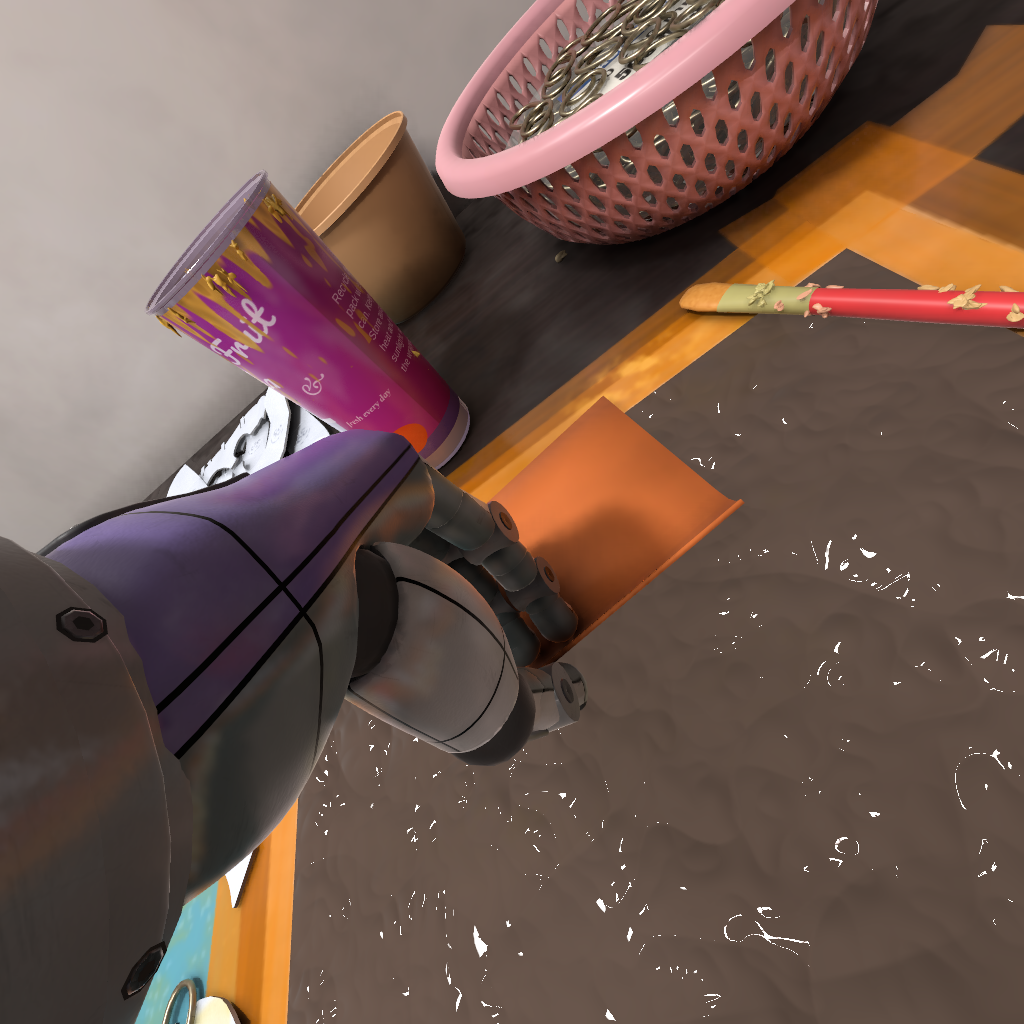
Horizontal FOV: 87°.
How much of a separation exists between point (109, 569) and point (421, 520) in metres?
0.067

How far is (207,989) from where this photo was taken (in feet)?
0.701

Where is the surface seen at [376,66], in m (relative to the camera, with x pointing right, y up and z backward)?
(-0.105, 0.344, -0.417)

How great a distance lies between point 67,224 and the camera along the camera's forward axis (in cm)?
44.9

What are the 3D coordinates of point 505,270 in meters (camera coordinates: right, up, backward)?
(-0.004, 0.167, -0.372)

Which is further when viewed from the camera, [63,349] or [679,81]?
[63,349]

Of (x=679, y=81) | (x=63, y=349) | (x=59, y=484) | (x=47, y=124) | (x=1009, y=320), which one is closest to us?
(x=1009, y=320)

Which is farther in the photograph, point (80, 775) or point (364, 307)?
point (364, 307)

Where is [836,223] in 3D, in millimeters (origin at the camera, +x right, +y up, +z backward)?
(131, 116, -217)

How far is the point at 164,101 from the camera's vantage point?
1.335 ft

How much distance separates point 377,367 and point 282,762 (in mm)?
211

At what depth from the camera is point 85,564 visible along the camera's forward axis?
61 mm

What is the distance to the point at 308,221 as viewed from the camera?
440mm

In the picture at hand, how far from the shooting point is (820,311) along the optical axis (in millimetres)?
192

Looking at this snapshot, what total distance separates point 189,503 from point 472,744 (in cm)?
6.9

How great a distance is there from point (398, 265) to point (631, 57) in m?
0.194

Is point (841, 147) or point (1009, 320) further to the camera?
point (841, 147)

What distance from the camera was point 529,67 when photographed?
435 millimetres

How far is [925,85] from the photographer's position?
0.226 meters

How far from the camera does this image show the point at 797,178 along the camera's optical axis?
0.799 ft

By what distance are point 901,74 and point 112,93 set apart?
1.665ft

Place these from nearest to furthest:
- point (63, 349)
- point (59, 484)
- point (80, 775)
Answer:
point (80, 775) < point (63, 349) < point (59, 484)

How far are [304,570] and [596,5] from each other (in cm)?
41.2
